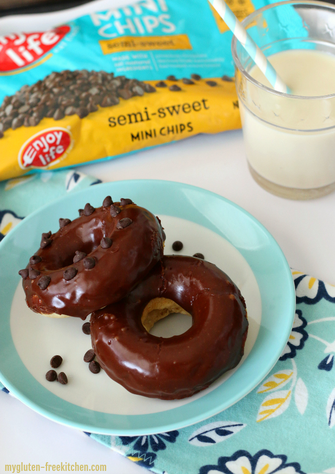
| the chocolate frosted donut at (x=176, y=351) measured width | 3.1 inches. |
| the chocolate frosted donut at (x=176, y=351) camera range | 12.9 inches. |
